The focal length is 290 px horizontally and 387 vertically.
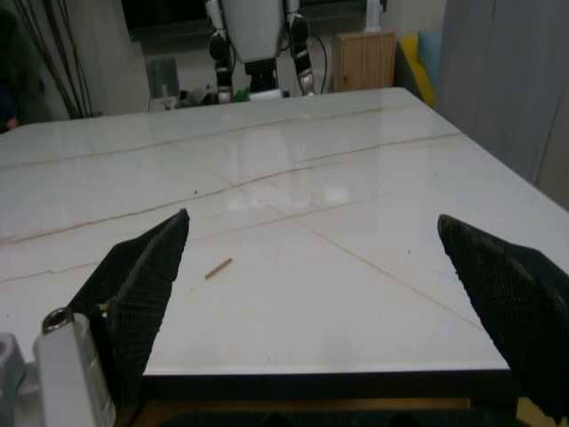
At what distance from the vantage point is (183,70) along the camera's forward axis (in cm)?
245.2

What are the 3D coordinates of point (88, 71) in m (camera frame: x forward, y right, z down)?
(2.532, -1.695, -0.955)

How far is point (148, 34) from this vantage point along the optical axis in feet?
7.45

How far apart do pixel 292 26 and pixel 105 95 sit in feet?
7.69

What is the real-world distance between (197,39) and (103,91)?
3.191 feet

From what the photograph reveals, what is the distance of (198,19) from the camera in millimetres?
2219

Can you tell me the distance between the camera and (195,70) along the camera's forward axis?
2455mm

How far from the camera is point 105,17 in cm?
237.2

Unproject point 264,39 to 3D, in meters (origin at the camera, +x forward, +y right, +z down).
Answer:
(0.974, -0.054, -0.446)

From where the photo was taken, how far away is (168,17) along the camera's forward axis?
221.6cm

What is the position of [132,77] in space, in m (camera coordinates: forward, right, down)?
(2.531, -1.299, -0.910)

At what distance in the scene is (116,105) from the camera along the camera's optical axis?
2616mm

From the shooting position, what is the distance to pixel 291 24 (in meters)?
0.95

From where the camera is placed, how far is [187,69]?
2.46 m
